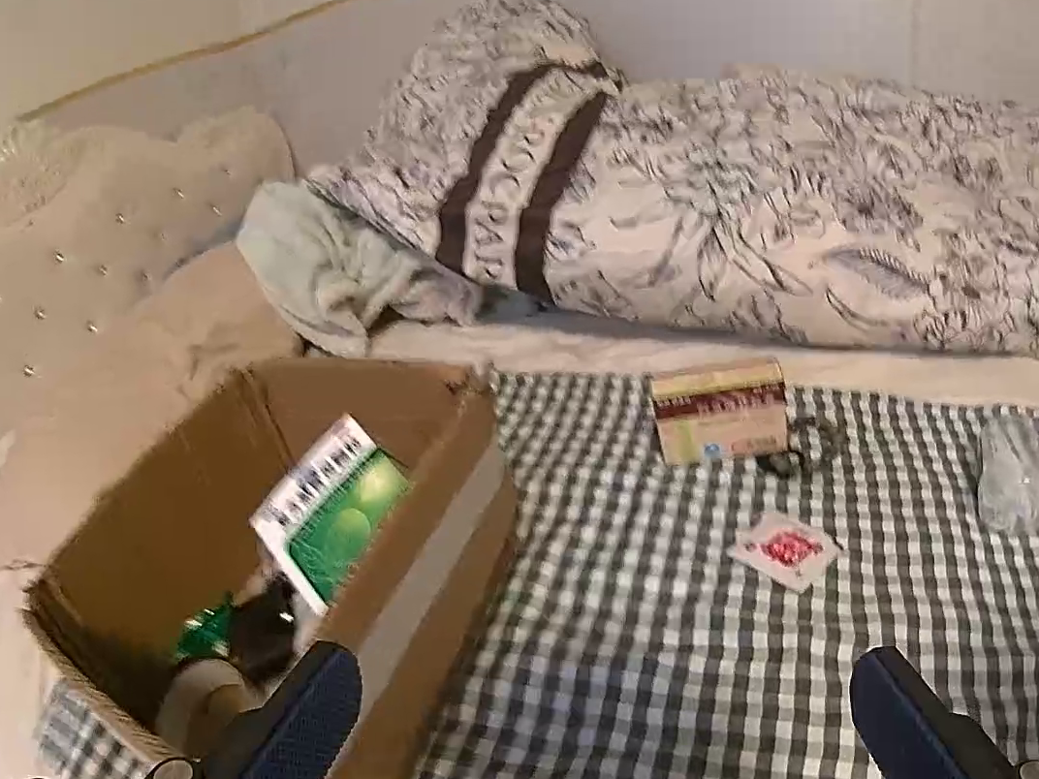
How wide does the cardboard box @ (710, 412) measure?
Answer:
~4.0 in
